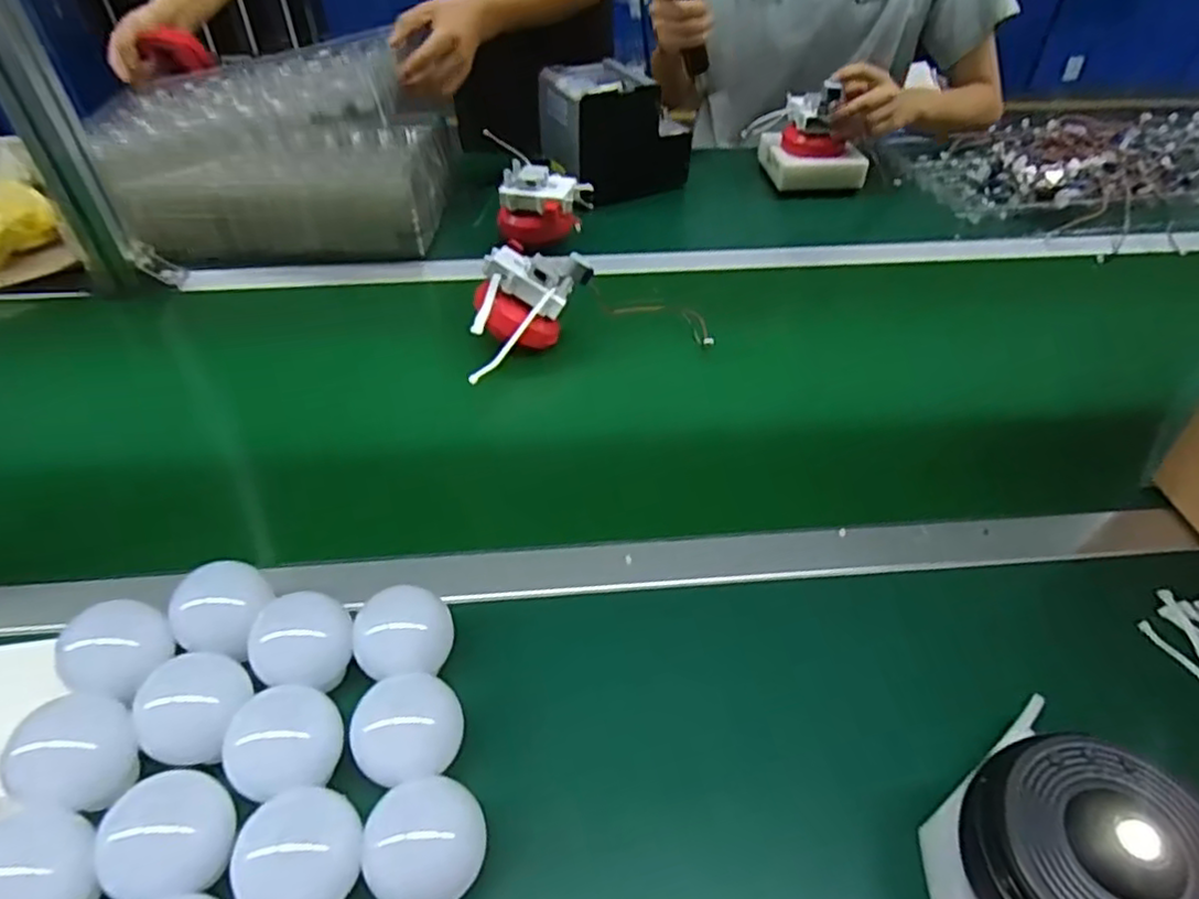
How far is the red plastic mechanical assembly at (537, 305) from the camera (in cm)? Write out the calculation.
Edge pixels: (494, 246), (494, 369)
Physical span ≈ 12.0 cm
Span in pixels = 369 - 246 = 123 px
Focal length ≈ 700 px
Distance from the camera = focal length · physical span / span in pixels = 700 · 12.0 / 123 = 68.3 cm
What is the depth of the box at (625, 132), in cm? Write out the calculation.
Edge pixels: (540, 134), (692, 134)
Physical span ≈ 20.8 cm
Span in pixels = 692 - 540 = 152 px
Distance from the camera = focal length · physical span / span in pixels = 700 · 20.8 / 152 = 95.8 cm
